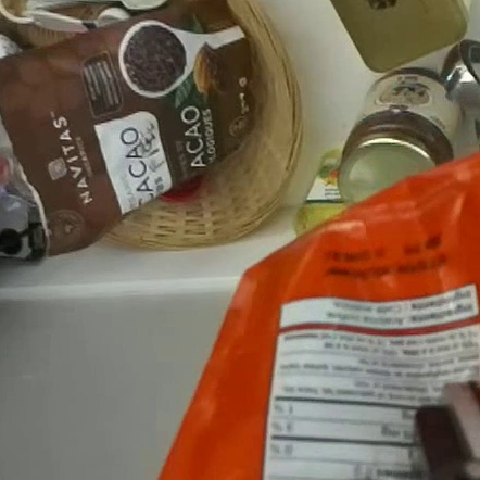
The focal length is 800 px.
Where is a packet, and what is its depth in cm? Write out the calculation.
Position in the image: (126, 101)
Edges: (19, 160), (249, 81)
Span in pixels = sqrt((249 - 19)^2 + (160 - 81)^2) = 243 px
Actual span ≈ 17.6 cm
Distance = focal length * actual span / span in pixels = 800 * 17.6 / 243 = 57.9 cm
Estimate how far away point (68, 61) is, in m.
0.519
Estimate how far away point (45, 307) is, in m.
0.724
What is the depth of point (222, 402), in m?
0.178
